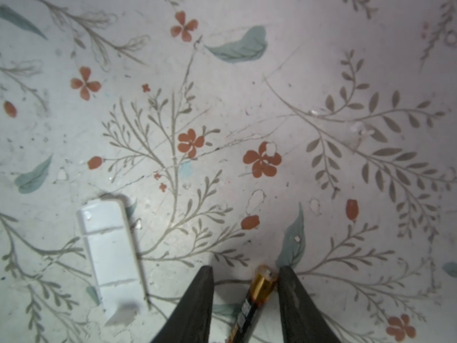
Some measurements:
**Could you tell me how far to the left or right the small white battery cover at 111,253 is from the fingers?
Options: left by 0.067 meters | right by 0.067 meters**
left by 0.067 meters

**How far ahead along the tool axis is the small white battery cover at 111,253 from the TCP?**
0.007 meters

